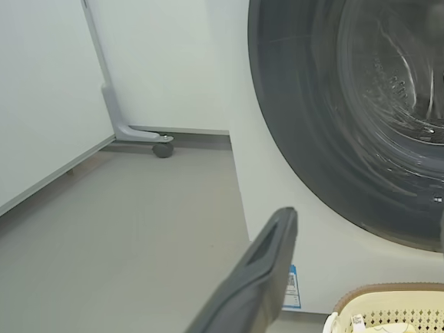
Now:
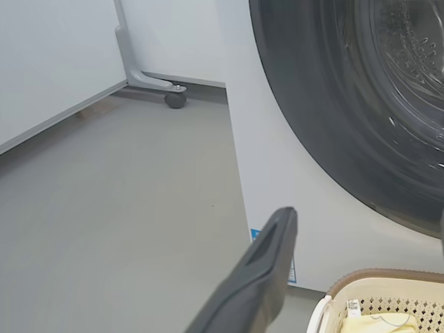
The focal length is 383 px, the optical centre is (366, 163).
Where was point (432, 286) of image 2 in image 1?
[427, 295]
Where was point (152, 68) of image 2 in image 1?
[138, 121]
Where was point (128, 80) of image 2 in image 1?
[116, 134]
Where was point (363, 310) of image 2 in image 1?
[366, 324]
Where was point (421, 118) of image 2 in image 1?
[400, 147]
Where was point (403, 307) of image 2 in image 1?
[401, 317]
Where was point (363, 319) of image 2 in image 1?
[367, 331]
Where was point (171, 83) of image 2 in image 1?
[158, 134]
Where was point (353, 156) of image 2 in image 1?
[345, 185]
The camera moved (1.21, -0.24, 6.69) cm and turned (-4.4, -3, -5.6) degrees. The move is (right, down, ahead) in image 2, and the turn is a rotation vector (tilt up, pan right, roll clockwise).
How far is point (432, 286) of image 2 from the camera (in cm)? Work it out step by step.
Same point in image 1: (427, 295)
Lens distortion: small
With the camera's turn undone = (427, 295) rotated by (4.4, 3, 5.6) degrees = (434, 270)
Parallax in y = 270 - 286 = -16 px
Pixels from centre = 270 - 163 = 107 px
Depth = (focal length * move down - pixels from centre * move ahead) / parallax = (383 * (-0.24) - 107 * 6.69) / (-16) = (-91.92 - 715.83) / (-16) = -807.75 / (-16) = 50.5 cm
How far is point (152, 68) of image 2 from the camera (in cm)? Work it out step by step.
Same point in image 1: (138, 121)
Lens distortion: small
With the camera's turn undone = (138, 121) rotated by (4.4, 3, 5.6) degrees = (168, 72)
Parallax in x = 168 - 152 = 16 px
Pixels from centre = 168 - 366 = -198 px
Depth = (focal length * move right - pixels from centre * move ahead) / parallax = (383 * 1.21 - (-198) * 6.69) / 16 = (463.43 - (-1324.62)) / 16 = 1788.05 / 16 = 111.8 cm
